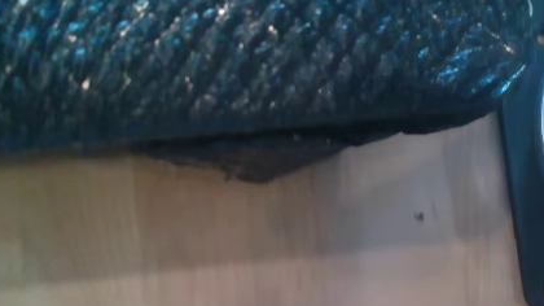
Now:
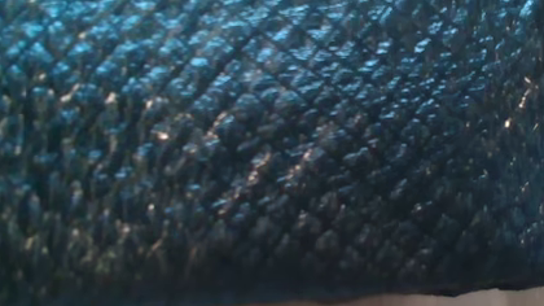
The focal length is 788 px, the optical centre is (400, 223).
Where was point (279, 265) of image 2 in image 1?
[141, 91]
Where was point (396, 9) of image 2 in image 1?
out of view
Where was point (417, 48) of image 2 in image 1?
out of view
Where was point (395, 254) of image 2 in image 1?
[270, 81]
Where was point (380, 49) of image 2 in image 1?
out of view
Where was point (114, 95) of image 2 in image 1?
out of view
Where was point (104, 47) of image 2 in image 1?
out of view
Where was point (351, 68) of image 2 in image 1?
out of view
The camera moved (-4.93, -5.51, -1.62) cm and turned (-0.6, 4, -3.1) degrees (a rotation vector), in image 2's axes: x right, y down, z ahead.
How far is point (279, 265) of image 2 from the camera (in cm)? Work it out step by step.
Same point in image 1: (141, 91)
Lens distortion: small
Corrected for the turn = (141, 91) rotated by (0.6, -4, 3.1) degrees = (86, 63)
Disparity in y = 63 - 265 = -202 px
Pixels from centre = 63 - 223 = -160 px
Depth = (focal length · move down - pixels from centre · move ahead) / disparity = (788 · (-5.51) - (-160) · (-1.62)) / (-202) = (-4341.88 - 259.2) / (-202) = -4601.08 / (-202) = 22.8 cm
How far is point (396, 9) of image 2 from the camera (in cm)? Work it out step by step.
Same point in image 1: out of view, so can't triangulate
Depth by eye ≈ 25.2 cm
